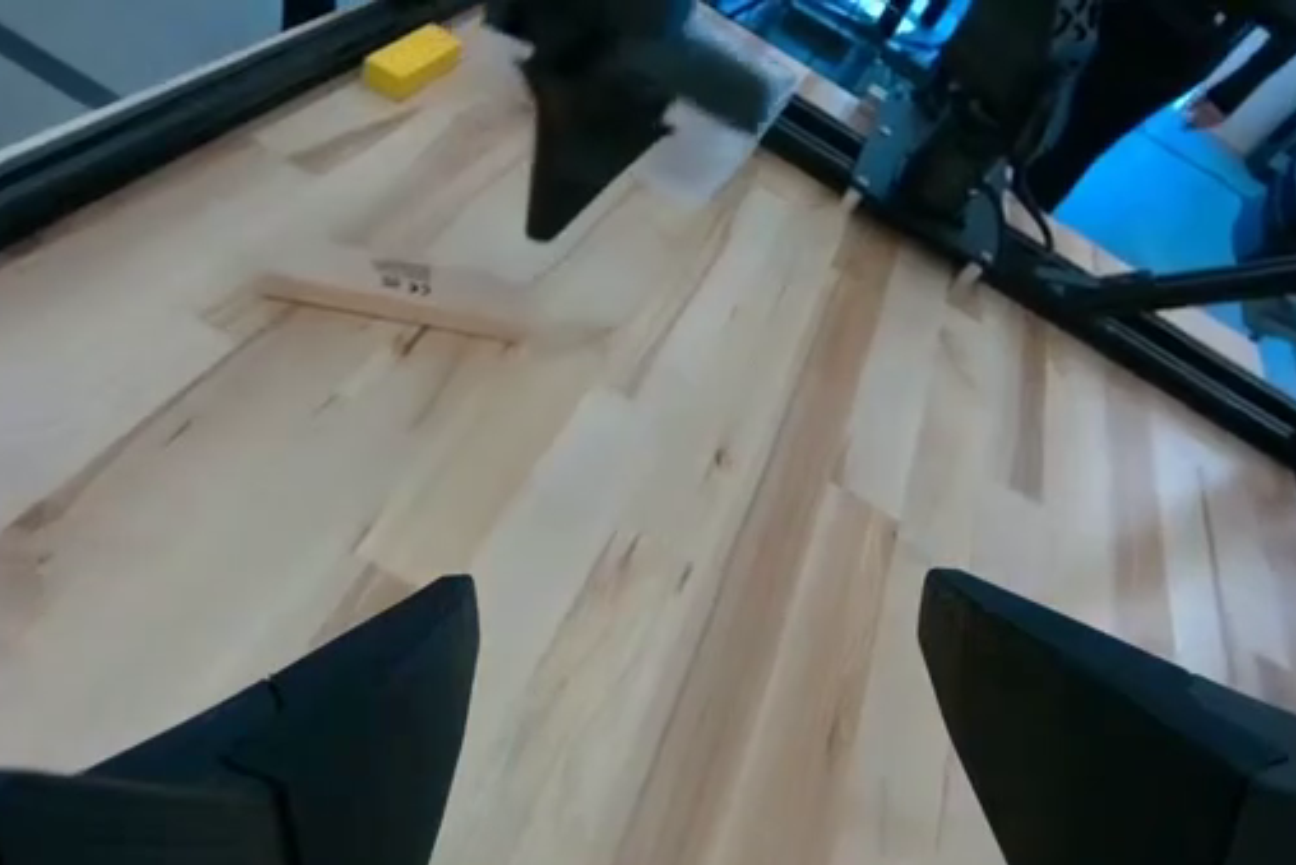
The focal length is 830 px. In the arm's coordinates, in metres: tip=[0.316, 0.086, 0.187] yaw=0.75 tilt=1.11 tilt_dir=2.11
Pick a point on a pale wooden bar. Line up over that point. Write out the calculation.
Pale wooden bar: at (391, 304)
Where the gripper would land: below the picture
Gap right in the picture ≈ -0.056 m
Gap up in the picture ≈ 0.258 m
Picture right, in the arm's axes = (cos(yaw), sin(yaw)) = (cos(0.75), sin(0.75)) = (0.732, 0.682)
Picture up, in the arm's axes = (-sin(yaw), cos(yaw)) = (-0.682, 0.732)
Move = gap right × picture right + gap up × picture up = -0.056 × (0.732, 0.682) + 0.258 × (-0.682, 0.732) = (-0.217, 0.151) m
New position = tip + move = (0.316, 0.086) + (-0.217, 0.151) = (0.099, 0.237) m
Distance to move = √((-0.217)² + 0.151²) = 0.264 m
Lined up before the move (within 0.02 m)? 0.264 ≥ 0.02, so no
